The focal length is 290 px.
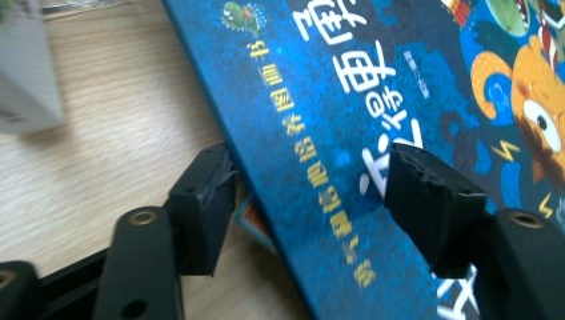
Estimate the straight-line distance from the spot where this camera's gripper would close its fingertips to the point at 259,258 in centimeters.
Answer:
4.1

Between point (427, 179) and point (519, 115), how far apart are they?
0.125m

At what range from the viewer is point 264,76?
8.8cm

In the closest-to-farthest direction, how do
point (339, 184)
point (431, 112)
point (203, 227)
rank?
point (203, 227), point (339, 184), point (431, 112)

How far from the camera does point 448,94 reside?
0.124 meters

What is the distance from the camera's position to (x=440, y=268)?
71 millimetres

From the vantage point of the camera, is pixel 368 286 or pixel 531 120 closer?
pixel 368 286

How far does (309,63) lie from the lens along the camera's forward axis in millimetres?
94

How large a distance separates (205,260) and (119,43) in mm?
91

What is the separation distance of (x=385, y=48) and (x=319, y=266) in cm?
8.4

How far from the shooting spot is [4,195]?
0.287 feet

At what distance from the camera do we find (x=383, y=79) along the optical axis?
10.5 cm

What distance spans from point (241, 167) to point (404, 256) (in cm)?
6.0

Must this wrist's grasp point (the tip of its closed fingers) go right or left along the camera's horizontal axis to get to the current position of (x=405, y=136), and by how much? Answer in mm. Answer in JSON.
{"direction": "right", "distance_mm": 36}

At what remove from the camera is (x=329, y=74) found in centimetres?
9.6

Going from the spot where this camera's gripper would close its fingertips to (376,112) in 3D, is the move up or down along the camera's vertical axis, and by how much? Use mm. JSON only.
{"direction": "up", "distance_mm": 18}

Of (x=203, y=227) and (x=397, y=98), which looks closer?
(x=203, y=227)

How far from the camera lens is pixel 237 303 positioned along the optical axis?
107 mm

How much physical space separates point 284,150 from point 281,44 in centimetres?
3.5

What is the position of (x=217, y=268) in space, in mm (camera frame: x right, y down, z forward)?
(-24, 40, 107)

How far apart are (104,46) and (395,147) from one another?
0.111m

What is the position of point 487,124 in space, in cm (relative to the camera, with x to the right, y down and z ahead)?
(9.8, -1.7, 13.7)

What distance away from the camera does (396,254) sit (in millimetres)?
92

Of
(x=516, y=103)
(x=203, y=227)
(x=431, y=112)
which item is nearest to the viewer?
(x=203, y=227)

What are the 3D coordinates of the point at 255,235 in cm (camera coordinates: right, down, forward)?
(-0.8, 2.2, 8.4)

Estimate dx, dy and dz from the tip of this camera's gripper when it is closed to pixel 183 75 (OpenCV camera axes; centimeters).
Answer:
(-5.0, -3.6, 0.6)

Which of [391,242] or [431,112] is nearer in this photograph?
[391,242]
